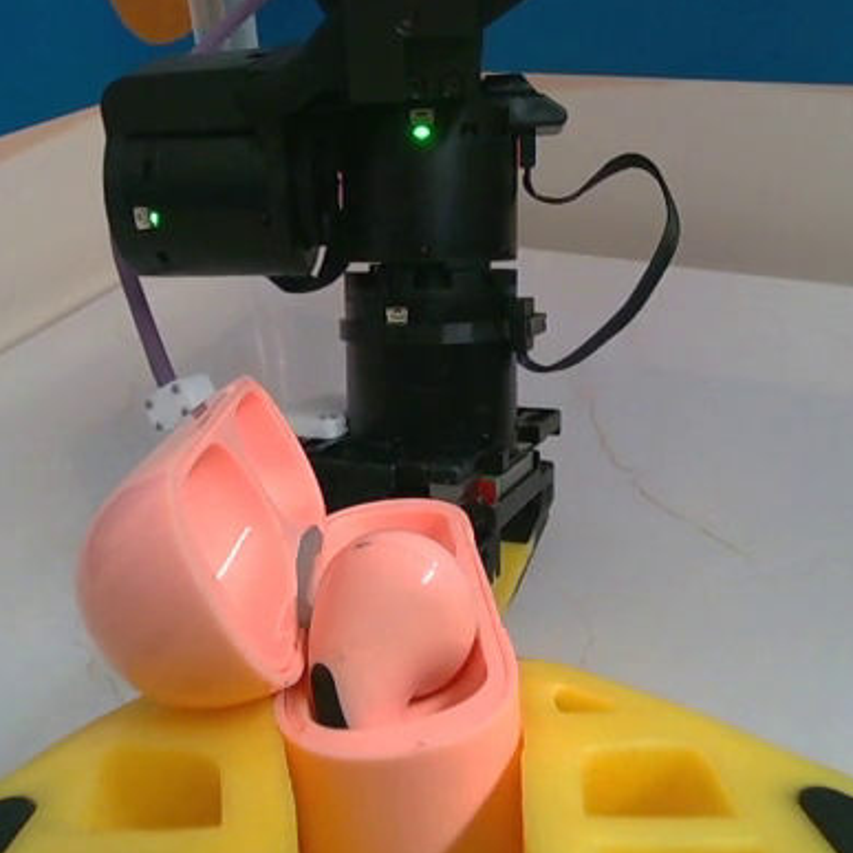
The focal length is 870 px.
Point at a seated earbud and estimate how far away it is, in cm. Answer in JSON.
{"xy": [391, 640], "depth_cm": 7.5}
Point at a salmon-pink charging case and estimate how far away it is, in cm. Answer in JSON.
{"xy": [190, 591], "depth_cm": 6.8}
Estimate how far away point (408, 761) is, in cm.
6.5
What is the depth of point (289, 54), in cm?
25.2
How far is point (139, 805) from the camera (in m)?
0.071
